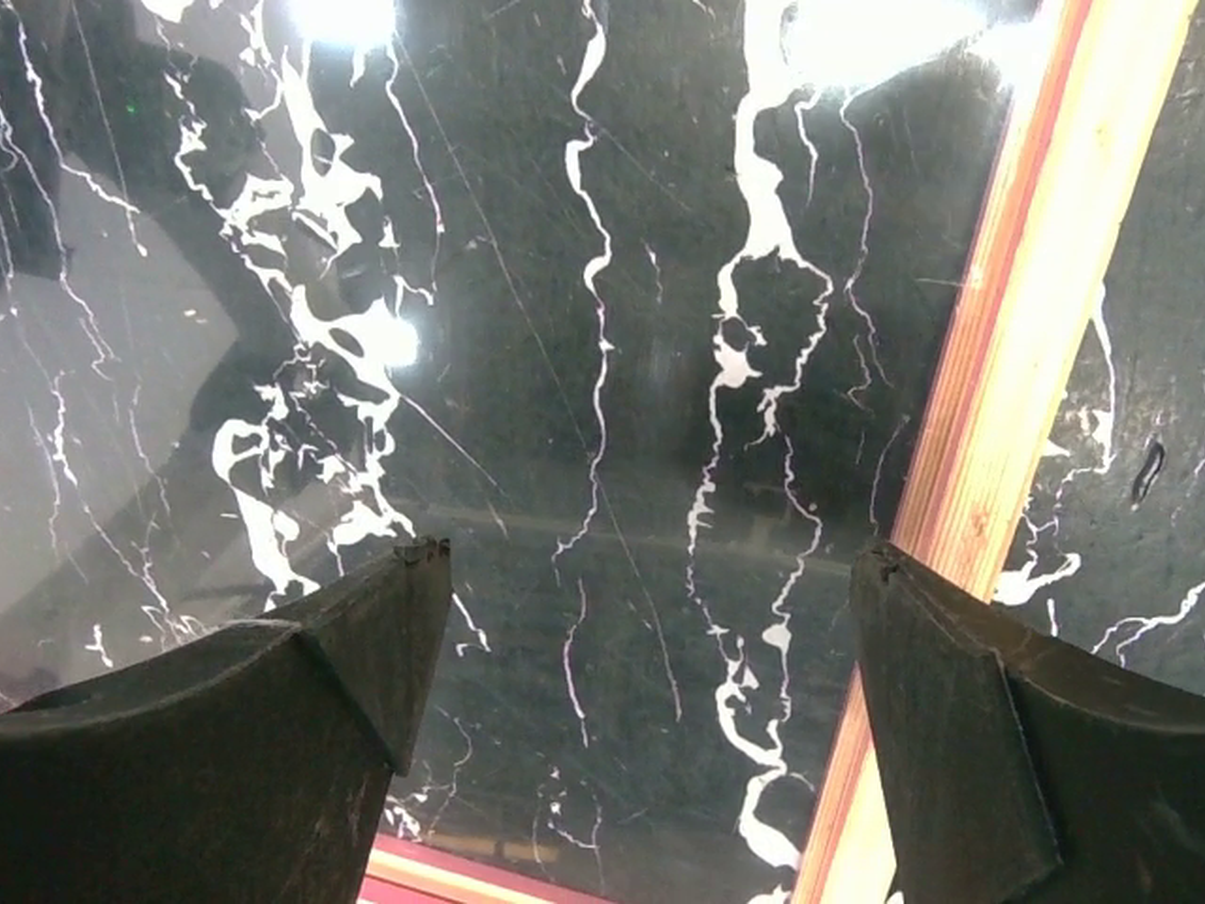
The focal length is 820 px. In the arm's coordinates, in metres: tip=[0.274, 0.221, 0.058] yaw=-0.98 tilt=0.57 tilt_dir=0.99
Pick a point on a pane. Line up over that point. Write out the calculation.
Pane: pixel (428, 274)
Where the gripper would land: (696, 471)
Gap right in the picture ≈ -0.062 m
Gap up in the picture ≈ 0.044 m
Picture right, in the arm's axes = (cos(yaw), sin(yaw)) = (cos(-0.98), sin(-0.98)) = (0.557, -0.830)
Picture up, in the arm's axes = (-sin(yaw), cos(yaw)) = (0.830, 0.557)
Move = gap right · picture right + gap up · picture up = -0.062 · (0.557, -0.830) + 0.044 · (0.830, 0.557) = (0.002, 0.076) m
Target = tip + move = (0.274, 0.221) + (0.002, 0.076) = (0.276, 0.297) m
Distance to move = √(0.002² + 0.076²) = 0.076 m
Lined up to begin with (within 0.02 m)? 0.076 ≥ 0.02, so no
